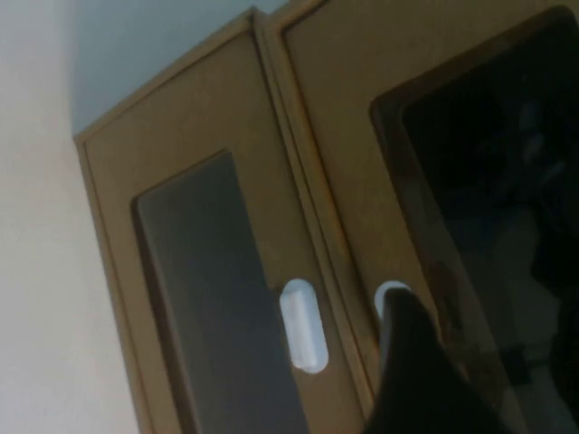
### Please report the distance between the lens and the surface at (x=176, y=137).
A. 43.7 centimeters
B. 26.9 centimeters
B.

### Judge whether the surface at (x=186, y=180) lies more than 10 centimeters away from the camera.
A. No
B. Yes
B.

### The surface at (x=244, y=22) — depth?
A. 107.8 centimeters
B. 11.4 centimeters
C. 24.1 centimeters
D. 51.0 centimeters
C.

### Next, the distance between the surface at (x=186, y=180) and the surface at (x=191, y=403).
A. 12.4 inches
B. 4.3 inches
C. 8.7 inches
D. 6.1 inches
B.

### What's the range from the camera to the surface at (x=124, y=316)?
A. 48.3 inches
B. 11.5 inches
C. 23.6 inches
B.

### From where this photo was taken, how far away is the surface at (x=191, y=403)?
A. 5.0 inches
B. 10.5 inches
B.

